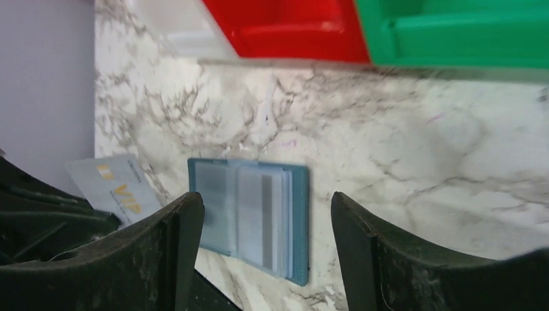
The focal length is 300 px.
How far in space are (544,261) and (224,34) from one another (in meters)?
0.237

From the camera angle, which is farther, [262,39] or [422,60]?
[262,39]

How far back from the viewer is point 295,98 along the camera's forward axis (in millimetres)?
254

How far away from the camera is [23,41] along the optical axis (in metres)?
0.555

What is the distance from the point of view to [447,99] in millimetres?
174

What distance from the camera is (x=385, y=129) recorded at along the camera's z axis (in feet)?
0.661

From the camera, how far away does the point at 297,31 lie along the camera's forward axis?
0.190 metres

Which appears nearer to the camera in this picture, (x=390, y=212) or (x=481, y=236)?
(x=481, y=236)

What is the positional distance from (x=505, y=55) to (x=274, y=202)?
186mm

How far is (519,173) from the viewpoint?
6.03 inches

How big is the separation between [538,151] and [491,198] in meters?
0.032

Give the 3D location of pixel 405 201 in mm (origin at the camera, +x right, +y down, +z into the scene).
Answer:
(86, 30, 195)

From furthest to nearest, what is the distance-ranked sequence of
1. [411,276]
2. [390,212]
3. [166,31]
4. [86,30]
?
1. [86,30]
2. [166,31]
3. [390,212]
4. [411,276]

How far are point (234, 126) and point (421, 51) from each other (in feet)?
0.661

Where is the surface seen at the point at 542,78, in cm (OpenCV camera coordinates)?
(13.2, -3.8, 14.5)

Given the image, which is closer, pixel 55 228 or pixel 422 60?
pixel 422 60

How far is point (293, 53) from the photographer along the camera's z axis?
0.209 metres

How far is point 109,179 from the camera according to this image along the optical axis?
0.679 ft

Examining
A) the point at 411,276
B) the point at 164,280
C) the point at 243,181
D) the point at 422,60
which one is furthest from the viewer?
the point at 243,181

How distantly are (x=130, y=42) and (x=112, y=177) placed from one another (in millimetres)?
359

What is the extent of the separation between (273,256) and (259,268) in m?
0.025

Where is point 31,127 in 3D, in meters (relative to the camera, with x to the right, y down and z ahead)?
(-0.486, -0.055, 0.594)

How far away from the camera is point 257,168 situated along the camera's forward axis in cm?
27.7
